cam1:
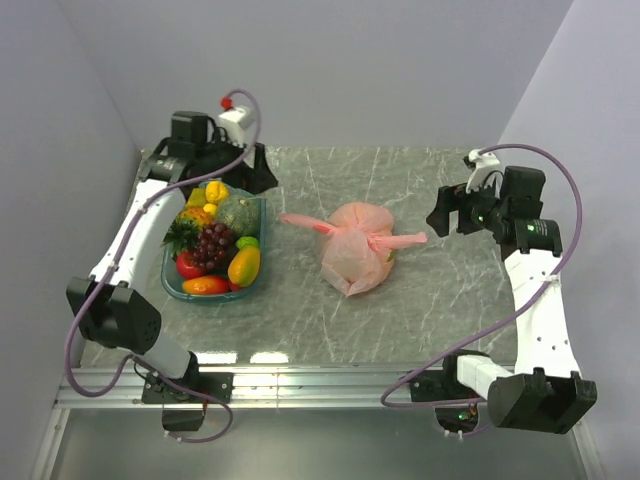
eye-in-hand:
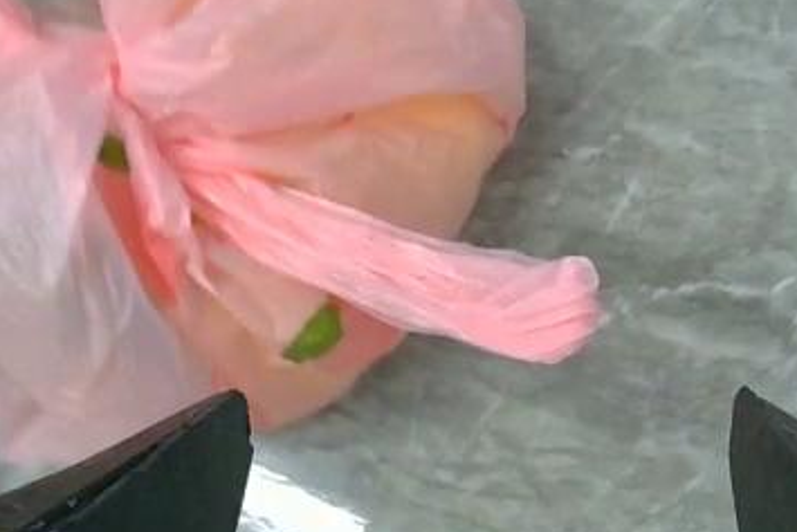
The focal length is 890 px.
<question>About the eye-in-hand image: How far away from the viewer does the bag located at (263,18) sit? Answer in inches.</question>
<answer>11.6 in</answer>
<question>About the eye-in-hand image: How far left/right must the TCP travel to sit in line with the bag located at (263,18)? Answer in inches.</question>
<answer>3.2 in left</answer>
